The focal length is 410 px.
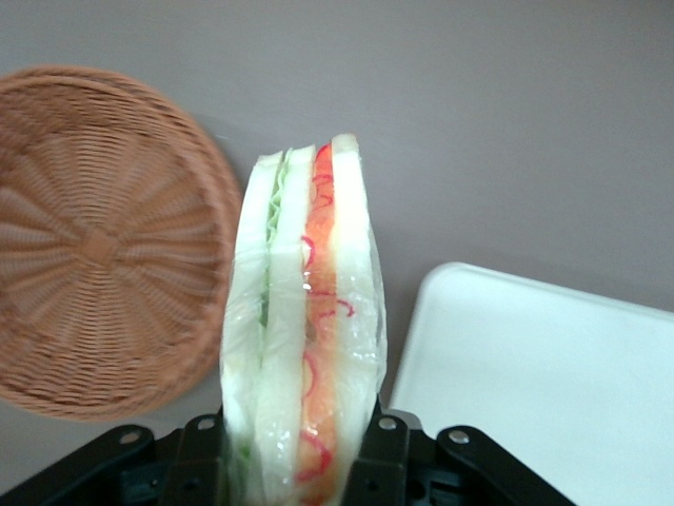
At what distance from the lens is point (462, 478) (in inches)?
3.89

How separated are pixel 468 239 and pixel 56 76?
369 mm

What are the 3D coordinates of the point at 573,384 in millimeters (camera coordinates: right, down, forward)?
(225, 121, 392)

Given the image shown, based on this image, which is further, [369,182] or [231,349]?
[369,182]

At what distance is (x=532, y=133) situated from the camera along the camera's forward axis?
37.1cm

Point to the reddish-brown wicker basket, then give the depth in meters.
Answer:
(100,237), 0.370 meters

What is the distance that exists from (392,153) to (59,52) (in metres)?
0.315

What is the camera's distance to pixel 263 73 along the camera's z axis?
0.368 meters

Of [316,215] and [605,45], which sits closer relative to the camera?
[316,215]

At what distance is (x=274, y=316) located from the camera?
12.5cm

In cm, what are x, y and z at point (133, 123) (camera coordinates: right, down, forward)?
(-17.8, -11.6, 35.0)

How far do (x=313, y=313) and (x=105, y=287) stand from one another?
0.328 meters

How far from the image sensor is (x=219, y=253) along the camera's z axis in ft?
1.206

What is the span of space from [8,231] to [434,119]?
40.4 centimetres

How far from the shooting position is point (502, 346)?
0.390 meters

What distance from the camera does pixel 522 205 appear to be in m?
0.377

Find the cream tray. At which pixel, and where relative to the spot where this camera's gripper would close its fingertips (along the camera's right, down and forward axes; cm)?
[548, 391], offset (21.4, 7.6, 22.9)

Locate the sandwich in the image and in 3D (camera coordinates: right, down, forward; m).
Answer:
(305,337), at (-0.010, 0.023, 0.118)

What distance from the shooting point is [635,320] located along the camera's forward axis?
1.264 ft

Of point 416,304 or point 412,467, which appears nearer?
point 412,467
